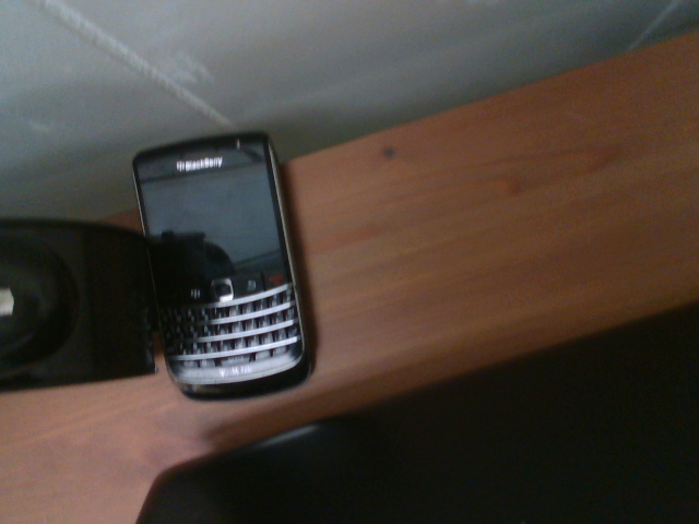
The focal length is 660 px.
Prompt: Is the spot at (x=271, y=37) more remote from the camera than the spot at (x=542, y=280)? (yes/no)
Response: no

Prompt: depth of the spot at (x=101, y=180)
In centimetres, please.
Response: 35.7

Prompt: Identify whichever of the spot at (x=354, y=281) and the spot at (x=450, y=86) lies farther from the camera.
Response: spot at (x=450, y=86)

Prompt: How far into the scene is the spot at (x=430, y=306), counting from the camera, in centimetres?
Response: 28.6

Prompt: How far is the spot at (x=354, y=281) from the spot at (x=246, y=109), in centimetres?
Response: 9.9

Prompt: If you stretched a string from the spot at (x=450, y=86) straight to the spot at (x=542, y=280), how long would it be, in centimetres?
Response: 14.7

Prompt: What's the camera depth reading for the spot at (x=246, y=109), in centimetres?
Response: 31.5

